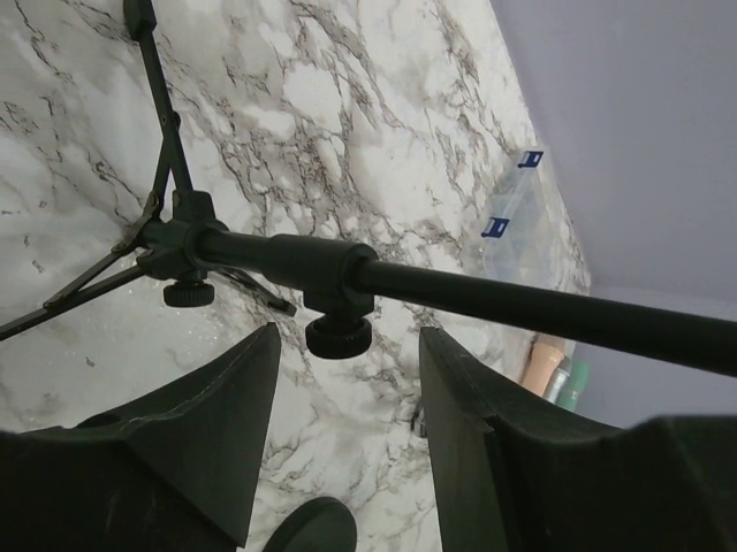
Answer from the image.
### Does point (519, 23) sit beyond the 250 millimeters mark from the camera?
Yep

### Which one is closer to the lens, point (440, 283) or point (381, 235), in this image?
Point (440, 283)

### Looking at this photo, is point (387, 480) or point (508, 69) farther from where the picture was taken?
Point (508, 69)

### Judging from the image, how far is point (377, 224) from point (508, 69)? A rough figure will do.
298 millimeters

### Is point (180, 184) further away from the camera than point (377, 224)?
Nope

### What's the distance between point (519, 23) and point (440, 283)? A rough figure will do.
503 millimeters

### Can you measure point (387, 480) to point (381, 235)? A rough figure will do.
252 millimeters

